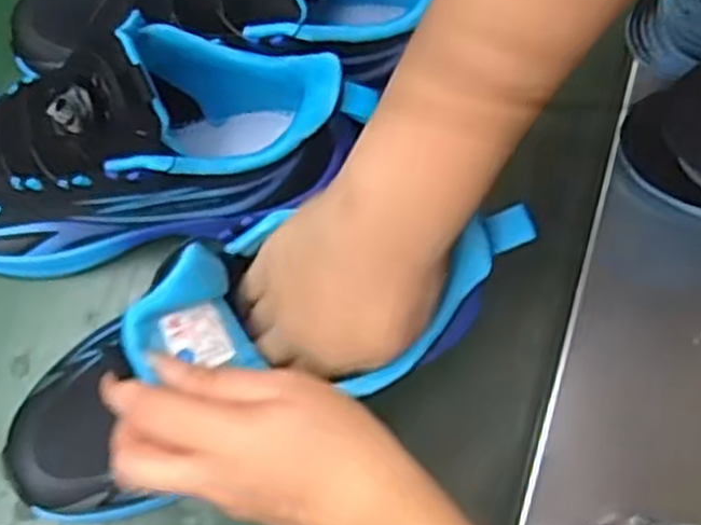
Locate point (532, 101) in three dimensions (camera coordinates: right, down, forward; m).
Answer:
(0.062, -0.055, 0.292)

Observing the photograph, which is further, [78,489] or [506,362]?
[506,362]

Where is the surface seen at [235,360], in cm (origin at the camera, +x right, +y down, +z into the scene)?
(-4.9, 4.1, 36.0)

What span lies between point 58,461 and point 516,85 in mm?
264

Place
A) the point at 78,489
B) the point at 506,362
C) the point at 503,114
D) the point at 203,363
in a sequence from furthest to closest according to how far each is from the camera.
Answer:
the point at 506,362 > the point at 78,489 > the point at 203,363 > the point at 503,114

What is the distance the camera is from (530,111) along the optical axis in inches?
11.58

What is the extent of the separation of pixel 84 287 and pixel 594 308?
32.8 centimetres

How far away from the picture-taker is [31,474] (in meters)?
0.39

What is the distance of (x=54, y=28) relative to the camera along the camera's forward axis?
1.476ft

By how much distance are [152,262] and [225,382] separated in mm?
152

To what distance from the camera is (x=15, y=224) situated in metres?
0.43

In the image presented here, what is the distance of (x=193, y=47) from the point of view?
0.40m

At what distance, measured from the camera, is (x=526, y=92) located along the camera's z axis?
29.0cm

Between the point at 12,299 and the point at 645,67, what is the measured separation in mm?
382

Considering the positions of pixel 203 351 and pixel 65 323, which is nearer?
pixel 203 351

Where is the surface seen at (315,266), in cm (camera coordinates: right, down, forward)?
(-1.4, 0.1, 33.2)

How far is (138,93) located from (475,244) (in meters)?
0.15

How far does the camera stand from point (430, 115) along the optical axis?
29.6 centimetres

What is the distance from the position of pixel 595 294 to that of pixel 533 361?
5.29 inches

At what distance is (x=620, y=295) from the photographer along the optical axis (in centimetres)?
56.2

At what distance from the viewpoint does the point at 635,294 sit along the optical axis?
55.8 cm

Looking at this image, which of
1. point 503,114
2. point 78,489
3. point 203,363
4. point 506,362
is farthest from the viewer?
point 506,362

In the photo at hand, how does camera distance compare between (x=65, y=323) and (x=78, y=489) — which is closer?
(x=78, y=489)
